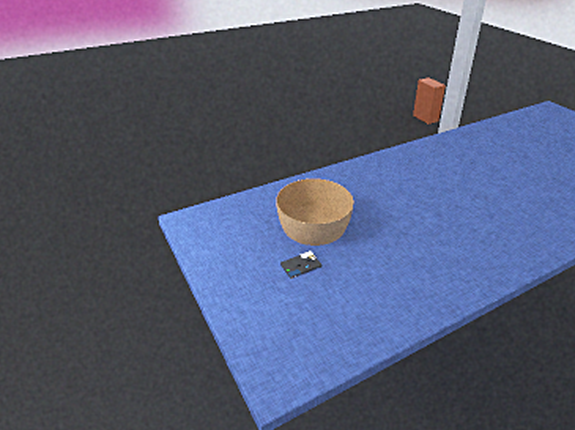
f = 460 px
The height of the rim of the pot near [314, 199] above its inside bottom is 3.0 in.
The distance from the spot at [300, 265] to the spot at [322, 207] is 9.3 in.
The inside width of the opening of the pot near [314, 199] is 7.5 in.
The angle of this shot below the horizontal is 38 degrees.
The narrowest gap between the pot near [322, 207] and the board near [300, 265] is 1.0 in.
